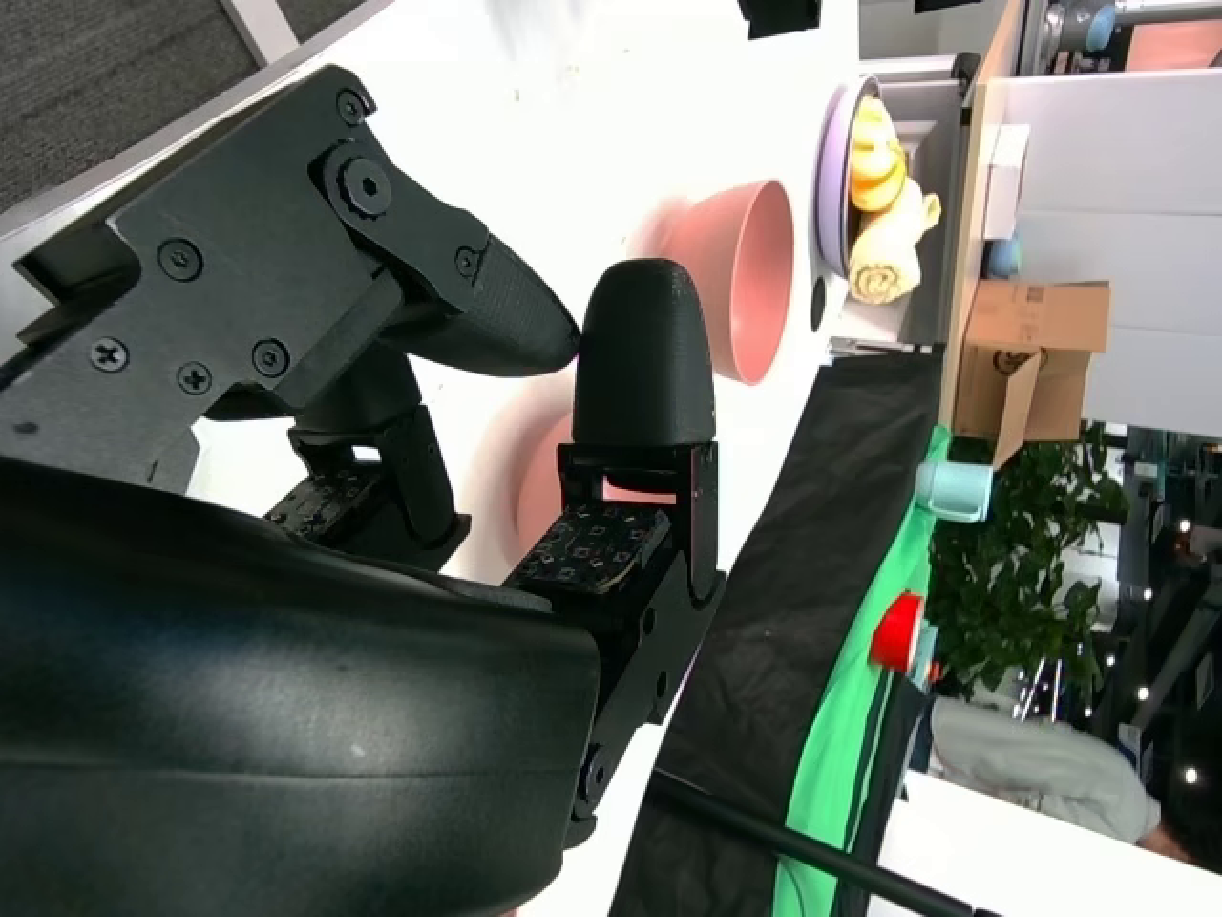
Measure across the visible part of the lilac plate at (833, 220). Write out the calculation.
True size ≈ 16.0 cm
Edge pixels: (826, 262), (853, 82)
Size in pixels = sqrt((853 - 826)^2 + (262 - 82)^2) = 182 px
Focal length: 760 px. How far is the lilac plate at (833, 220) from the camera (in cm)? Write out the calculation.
Distance from the camera = focal length * true size / size in pixels = 760 * 16.0 / 182 = 66.8 cm
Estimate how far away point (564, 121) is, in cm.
34.1
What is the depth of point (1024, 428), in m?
1.925
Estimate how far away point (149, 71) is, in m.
0.797
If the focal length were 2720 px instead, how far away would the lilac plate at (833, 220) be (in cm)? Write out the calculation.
Distance from the camera = focal length * true size / size in pixels = 2720 * 16.0 / 182 = 239.1 cm
